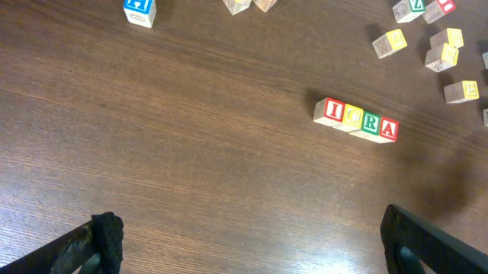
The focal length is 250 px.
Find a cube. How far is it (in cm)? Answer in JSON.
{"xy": [142, 16], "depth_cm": 30.7}
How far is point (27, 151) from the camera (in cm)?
28.3
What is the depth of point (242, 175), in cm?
33.5
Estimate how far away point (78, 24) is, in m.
0.314
